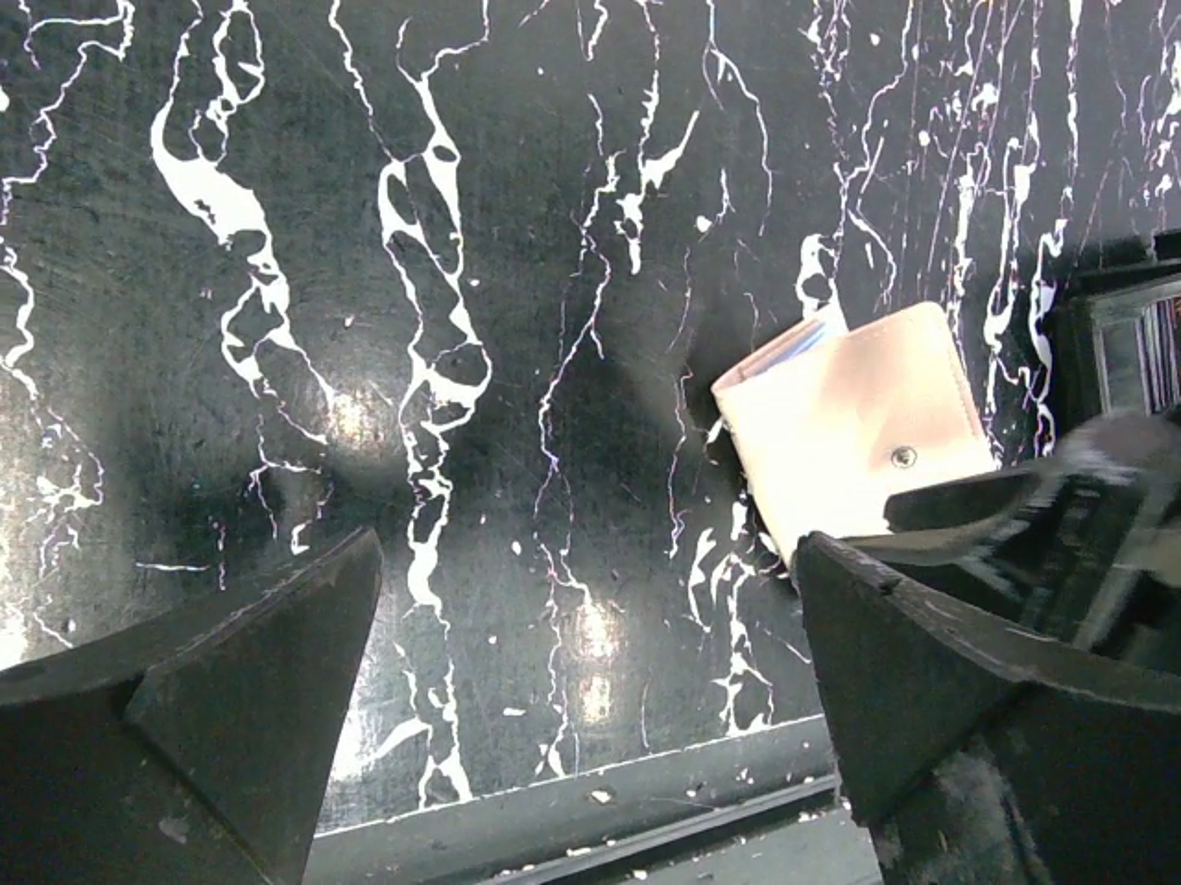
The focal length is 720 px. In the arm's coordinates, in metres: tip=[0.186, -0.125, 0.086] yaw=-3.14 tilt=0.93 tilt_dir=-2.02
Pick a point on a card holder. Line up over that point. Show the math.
Card holder: pixel (851, 423)
Spot straight below the gripper: (451, 498)
Error right in the picture ≈ 0.132 m
Error up in the picture ≈ 0.024 m
Picture right, in the arm's axes = (cos(yaw), sin(yaw)) = (cos(-3.14), sin(-3.14)) = (-1.000, -0.002)
Picture up, in the arm's axes = (-sin(yaw), cos(yaw)) = (0.002, -1.000)
Move = error right · picture right + error up · picture up = 0.132 · (-1.000, -0.002) + 0.024 · (0.002, -1.000) = (-0.132, -0.024) m
Target = tip + move = (0.186, -0.125) + (-0.132, -0.024) = (0.054, -0.149) m
Distance to move = √((-0.132)² + (-0.024)²) = 0.134 m
Lined up before moving (within 0.02 m)? 0.134 ≥ 0.02, so no
